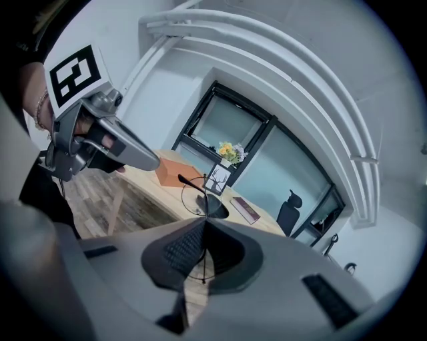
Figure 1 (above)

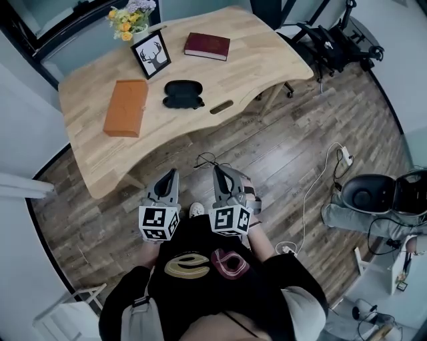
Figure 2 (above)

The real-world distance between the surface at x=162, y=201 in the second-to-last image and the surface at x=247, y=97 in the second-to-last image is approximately 1.46 m.
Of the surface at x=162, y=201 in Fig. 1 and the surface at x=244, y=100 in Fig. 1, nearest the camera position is the surface at x=162, y=201 in Fig. 1.
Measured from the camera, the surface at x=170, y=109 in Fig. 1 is 0.98 m away.
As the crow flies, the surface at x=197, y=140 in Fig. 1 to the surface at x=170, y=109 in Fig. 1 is 0.60 m.
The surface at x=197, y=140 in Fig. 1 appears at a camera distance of 1.45 m.
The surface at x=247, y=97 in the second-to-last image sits 1.09 m from the camera.
